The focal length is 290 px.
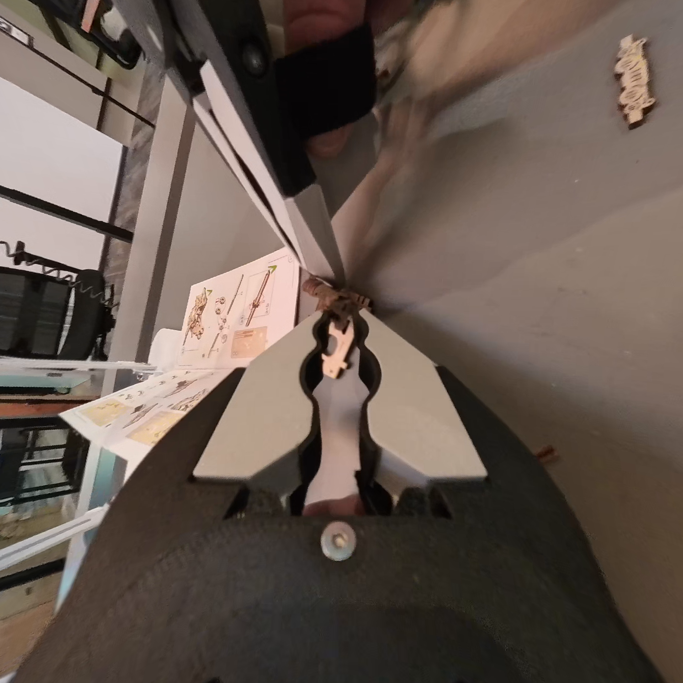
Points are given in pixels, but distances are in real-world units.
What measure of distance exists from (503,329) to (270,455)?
98 mm

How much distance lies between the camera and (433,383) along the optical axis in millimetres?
88

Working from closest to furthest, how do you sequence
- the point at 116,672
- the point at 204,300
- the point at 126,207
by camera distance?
the point at 116,672, the point at 204,300, the point at 126,207

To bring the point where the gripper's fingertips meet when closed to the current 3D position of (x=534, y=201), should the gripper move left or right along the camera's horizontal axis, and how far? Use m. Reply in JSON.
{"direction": "right", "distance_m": 0.076}

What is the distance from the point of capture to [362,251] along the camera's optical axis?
0.537ft

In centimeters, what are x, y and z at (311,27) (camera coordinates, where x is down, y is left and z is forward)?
(-9.9, 0.9, 9.0)

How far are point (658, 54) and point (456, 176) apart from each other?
6.7 cm

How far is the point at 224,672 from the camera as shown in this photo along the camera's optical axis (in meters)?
0.04

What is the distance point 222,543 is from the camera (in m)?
0.05

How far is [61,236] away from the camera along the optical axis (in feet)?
10.75

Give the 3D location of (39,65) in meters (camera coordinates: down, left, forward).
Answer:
(-3.231, 3.535, 3.356)

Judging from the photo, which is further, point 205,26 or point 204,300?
point 204,300

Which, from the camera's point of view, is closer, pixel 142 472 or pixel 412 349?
pixel 142 472

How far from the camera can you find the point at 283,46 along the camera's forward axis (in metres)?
0.10

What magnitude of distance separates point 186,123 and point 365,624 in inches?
20.77

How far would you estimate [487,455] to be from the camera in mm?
67

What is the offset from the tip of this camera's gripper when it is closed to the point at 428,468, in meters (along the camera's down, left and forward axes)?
(0.044, -0.019, -0.087)

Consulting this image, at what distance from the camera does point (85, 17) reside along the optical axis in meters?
1.59

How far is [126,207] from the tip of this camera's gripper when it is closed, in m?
4.40

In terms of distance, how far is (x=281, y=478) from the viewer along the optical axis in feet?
0.22

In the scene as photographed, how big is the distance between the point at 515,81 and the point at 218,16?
0.404 ft

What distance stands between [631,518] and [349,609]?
0.10 metres

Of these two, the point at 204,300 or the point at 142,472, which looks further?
the point at 204,300

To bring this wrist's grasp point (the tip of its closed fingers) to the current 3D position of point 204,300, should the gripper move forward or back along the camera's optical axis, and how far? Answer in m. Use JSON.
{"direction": "forward", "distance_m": 0.125}

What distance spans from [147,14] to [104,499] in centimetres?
49.6

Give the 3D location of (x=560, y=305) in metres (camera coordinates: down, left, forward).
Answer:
(-0.013, -0.078, 0.103)

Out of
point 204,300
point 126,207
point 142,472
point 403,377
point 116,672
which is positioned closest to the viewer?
point 116,672
